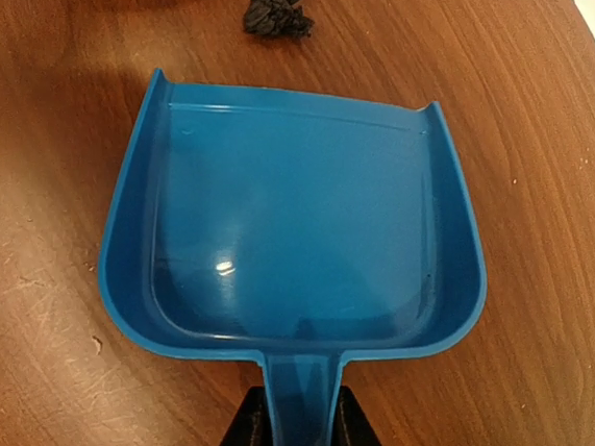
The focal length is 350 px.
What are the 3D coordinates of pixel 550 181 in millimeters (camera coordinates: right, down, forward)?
(171, -27, 195)

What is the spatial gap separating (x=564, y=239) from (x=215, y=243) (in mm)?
227

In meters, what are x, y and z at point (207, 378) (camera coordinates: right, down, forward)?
(-0.038, 0.066, 0.137)

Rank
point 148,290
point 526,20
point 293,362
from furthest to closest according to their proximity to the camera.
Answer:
point 526,20
point 148,290
point 293,362

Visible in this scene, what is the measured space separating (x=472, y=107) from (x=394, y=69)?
2.12 inches

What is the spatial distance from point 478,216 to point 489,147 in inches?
1.64

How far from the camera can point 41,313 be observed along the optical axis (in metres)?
0.120

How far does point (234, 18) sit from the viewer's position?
147mm

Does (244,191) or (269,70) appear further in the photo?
(269,70)

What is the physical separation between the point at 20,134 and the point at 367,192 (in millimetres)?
152

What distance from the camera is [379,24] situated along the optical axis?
0.547ft

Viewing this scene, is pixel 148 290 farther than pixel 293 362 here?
Yes

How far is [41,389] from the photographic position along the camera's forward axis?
4.62 inches

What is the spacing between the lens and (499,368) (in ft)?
0.582

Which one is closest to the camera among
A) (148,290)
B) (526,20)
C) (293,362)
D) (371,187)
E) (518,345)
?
(293,362)

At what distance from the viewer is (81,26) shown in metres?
0.128

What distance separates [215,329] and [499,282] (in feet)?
0.519

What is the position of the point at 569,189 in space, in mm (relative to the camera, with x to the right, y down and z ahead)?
(196, -23, 201)

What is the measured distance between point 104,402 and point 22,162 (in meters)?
0.112

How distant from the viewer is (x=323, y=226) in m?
0.125

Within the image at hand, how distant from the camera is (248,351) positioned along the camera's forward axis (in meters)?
0.082

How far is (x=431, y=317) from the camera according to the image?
0.374 ft

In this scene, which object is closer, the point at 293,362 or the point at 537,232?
the point at 293,362
